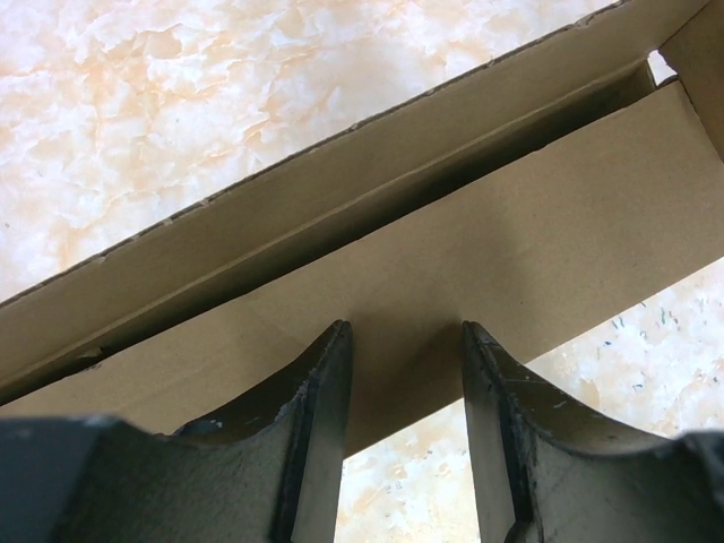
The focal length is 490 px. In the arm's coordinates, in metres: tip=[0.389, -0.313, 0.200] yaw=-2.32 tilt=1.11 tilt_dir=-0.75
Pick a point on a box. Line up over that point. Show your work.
Box: at (510, 206)
Going straight down, the gripper lands at: (407, 335)
Error right in the picture ~ 0.032 m
Error up in the picture ~ 0.039 m
Picture right, in the arm's axes = (cos(yaw), sin(yaw)) = (cos(-2.32), sin(-2.32)) = (-0.681, -0.732)
Picture up, in the arm's axes = (-sin(yaw), cos(yaw)) = (0.732, -0.681)
Move = error right * picture right + error up * picture up = 0.032 * (-0.681, -0.732) + 0.039 * (0.732, -0.681) = (0.007, -0.050) m
Target = tip + move = (0.389, -0.313) + (0.007, -0.050) = (0.396, -0.363) m
Distance to move = sqrt(0.007**2 + (-0.050)**2) = 0.050 m
Already lined up (within 0.02 m)? 0.050 >= 0.02, so no
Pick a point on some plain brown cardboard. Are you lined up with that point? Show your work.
Plain brown cardboard: at (587, 225)
Going straight down, the gripper lands at: (407, 335)
Error right in the picture ~ 0.056 m
Error up in the picture ~ 0.033 m
Picture right, in the arm's axes = (cos(yaw), sin(yaw)) = (cos(-2.32), sin(-2.32)) = (-0.681, -0.732)
Picture up, in the arm's axes = (-sin(yaw), cos(yaw)) = (0.732, -0.681)
Move = error right * picture right + error up * picture up = 0.056 * (-0.681, -0.732) + 0.033 * (0.732, -0.681) = (-0.014, -0.063) m
Target = tip + move = (0.389, -0.313) + (-0.014, -0.063) = (0.375, -0.376) m
Distance to move = sqrt((-0.014)**2 + (-0.063)**2) = 0.065 m
Lined up (within 0.02 m)? 0.065 >= 0.02, so no
